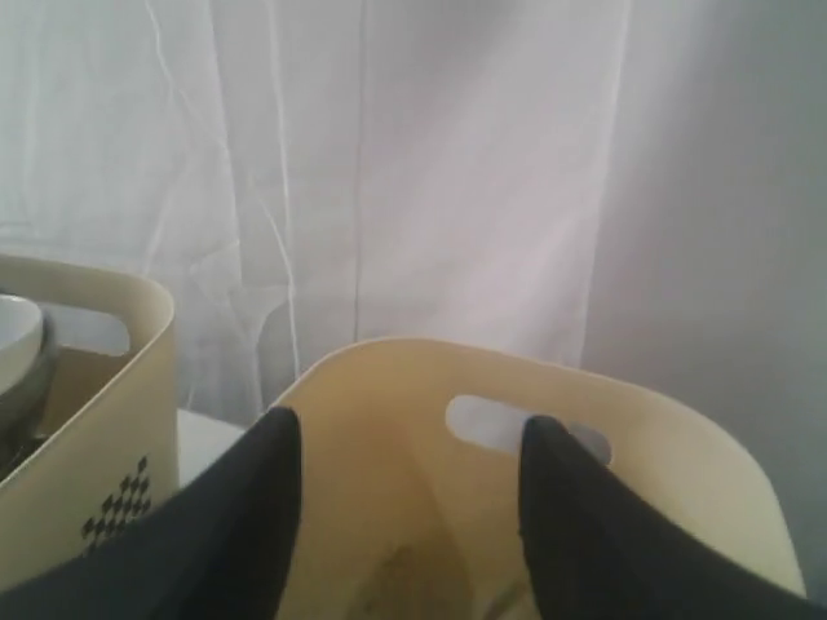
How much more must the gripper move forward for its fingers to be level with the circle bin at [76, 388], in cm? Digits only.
19.5
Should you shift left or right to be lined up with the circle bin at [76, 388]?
left
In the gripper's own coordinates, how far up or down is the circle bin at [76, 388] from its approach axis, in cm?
down 9.5
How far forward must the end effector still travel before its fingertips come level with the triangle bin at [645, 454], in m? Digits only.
0.129
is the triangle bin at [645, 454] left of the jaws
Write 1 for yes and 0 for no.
0
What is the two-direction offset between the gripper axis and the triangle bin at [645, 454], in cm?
right 10.2, then down 9.2
